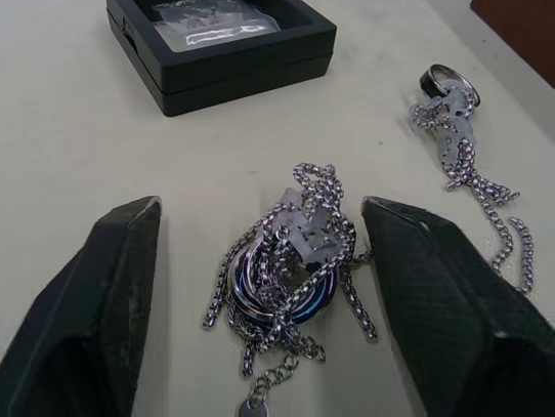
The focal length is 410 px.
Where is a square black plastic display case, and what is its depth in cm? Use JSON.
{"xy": [194, 79], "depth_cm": 13.0}
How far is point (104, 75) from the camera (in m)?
0.151
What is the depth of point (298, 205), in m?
0.087
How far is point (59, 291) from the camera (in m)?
0.061
